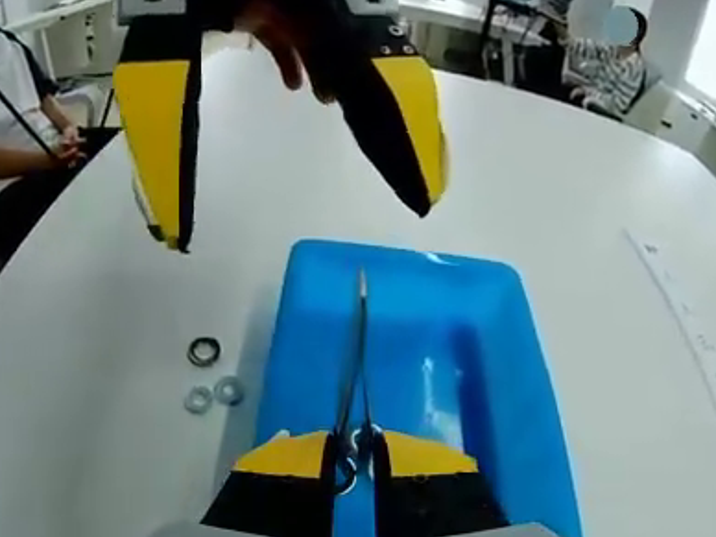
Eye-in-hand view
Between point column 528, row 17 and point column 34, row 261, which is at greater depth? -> point column 528, row 17
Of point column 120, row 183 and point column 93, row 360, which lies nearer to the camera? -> point column 93, row 360
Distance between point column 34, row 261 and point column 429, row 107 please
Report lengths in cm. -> 29.2 centimetres
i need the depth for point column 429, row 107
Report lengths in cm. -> 10.5 centimetres
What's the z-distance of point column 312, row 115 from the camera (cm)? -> 43.8 centimetres
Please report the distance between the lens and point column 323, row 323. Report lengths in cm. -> 22.1 centimetres
